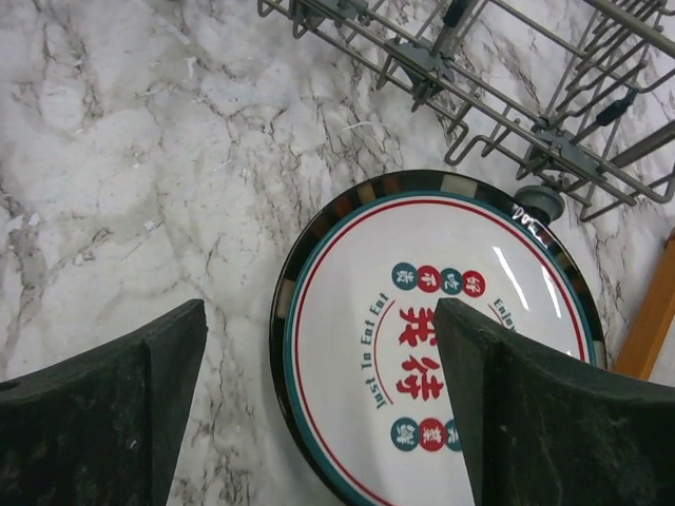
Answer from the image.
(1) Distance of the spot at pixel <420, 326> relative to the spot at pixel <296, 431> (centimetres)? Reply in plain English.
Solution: I'd say 9.9 cm.
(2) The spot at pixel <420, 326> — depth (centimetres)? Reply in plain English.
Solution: I'd say 26.0 cm.
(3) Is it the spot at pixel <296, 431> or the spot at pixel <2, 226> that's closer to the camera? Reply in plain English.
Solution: The spot at pixel <296, 431>, by the look of it.
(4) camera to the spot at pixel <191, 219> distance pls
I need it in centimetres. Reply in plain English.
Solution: Approximately 27.6 cm.
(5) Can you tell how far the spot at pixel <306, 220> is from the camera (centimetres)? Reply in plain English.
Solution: 29.2 cm.
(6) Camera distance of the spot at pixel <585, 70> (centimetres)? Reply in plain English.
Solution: Estimated at 36.9 cm.
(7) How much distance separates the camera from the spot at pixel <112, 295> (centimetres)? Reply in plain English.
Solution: About 25.3 cm.
